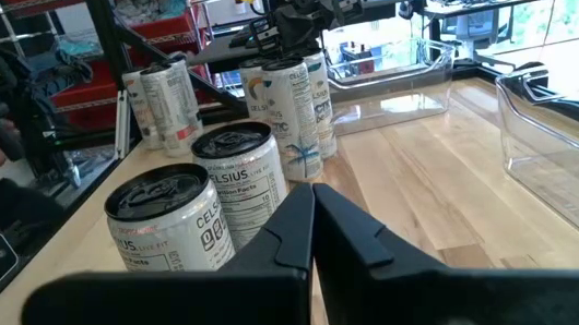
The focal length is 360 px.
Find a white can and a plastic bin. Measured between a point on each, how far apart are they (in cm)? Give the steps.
White can: pixel (130, 77), depth ≈ 63.8 cm
Plastic bin: pixel (572, 176), depth ≈ 37.5 cm
Difference in the image plane ≈ 60.3 cm
Depth difference = 63.8 - 37.5 = 26.3 cm
Total distance = sqrt(difference in the image plane^2 + depth difference^2) = sqrt(60.3^2 + 26.3^2) = 65.8 cm
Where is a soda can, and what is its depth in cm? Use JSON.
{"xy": [251, 65], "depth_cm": 44.8}
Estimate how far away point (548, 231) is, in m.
0.312
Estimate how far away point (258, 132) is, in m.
0.237
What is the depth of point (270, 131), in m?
0.234
